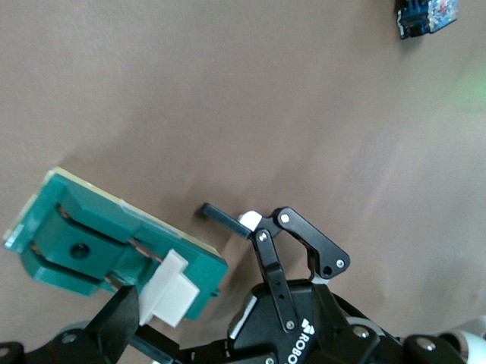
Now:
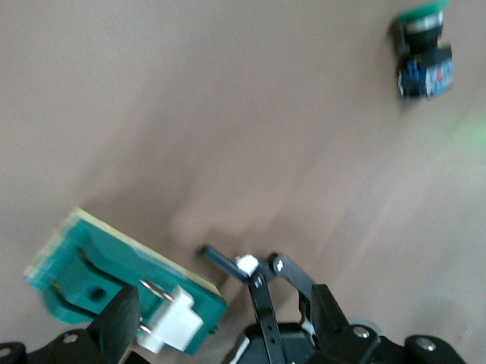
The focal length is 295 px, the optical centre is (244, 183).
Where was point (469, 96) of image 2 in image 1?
[475, 36]
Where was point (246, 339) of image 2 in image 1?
[253, 298]
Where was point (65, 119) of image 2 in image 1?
[30, 64]
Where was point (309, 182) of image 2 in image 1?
[309, 133]
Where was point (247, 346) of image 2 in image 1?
[254, 305]
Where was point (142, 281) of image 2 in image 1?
[131, 240]
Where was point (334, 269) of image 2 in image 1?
[341, 228]
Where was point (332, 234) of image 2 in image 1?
[337, 190]
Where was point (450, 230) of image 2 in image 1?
[460, 184]
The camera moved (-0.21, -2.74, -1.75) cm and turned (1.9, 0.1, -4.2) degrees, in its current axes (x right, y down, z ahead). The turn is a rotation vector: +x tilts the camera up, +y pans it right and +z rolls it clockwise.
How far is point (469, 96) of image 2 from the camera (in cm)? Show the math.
Match in image 1: (475, 36)
Lens distortion: small
Without the rotation = (475, 36) rotated by (-1.9, -0.1, 4.2) degrees = (480, 65)
Parallax in y = 65 - 96 = -31 px
Pixels from centre = 65 - 183 = -118 px
Depth = (focal length · move down - pixels from centre · move ahead) / parallax = (295 · (-2.74) - (-118) · (-1.75)) / (-31) = (-808.3 - 206.5) / (-31) = -1014.8 / (-31) = 32.7 cm
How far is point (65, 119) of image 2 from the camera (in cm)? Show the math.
Match in image 1: (30, 64)
Lens distortion: small
Without the rotation = (30, 64) rotated by (-1.9, -0.1, 4.2) degrees = (41, 60)
Parallax in y = 60 - 119 = -59 px
Pixels from centre = 60 - 183 = -123 px
Depth = (focal length · move down - pixels from centre · move ahead) / parallax = (295 · (-2.74) - (-123) · (-1.75)) / (-59) = (-808.3 - 215.25) / (-59) = -1023.55 / (-59) = 17.3 cm
